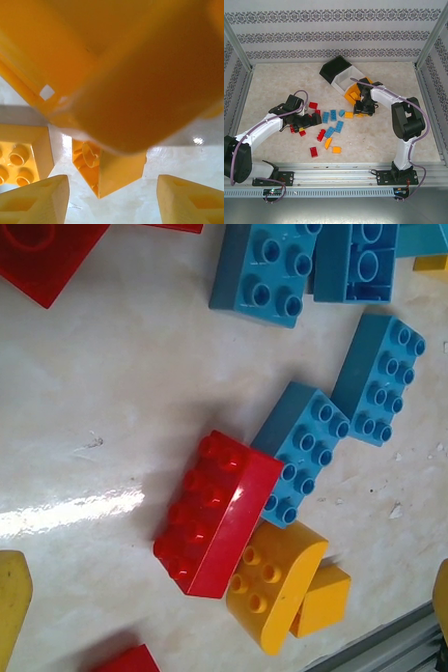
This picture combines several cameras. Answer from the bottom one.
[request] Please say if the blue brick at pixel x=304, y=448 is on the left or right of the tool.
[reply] right
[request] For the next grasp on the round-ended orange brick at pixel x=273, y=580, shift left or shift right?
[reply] right
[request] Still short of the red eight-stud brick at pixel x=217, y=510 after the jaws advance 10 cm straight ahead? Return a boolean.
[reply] false
